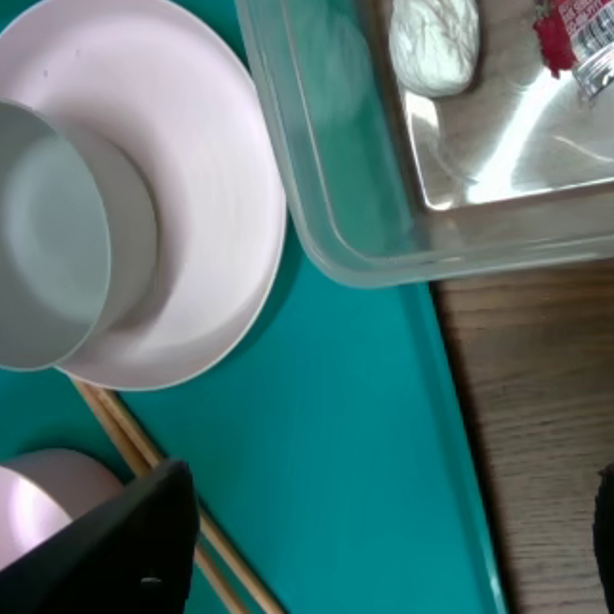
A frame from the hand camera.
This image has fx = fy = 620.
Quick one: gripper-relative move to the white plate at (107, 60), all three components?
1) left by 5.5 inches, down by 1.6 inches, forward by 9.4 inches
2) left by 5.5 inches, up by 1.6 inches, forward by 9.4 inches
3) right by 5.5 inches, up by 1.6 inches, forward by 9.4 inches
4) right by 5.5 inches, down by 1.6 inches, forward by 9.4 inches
2
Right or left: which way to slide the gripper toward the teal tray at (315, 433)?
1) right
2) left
2
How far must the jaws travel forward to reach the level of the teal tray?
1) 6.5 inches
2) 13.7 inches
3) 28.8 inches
1
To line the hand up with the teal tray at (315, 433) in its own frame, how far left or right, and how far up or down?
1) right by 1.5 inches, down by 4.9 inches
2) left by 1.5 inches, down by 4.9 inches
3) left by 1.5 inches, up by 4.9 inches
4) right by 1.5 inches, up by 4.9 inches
2
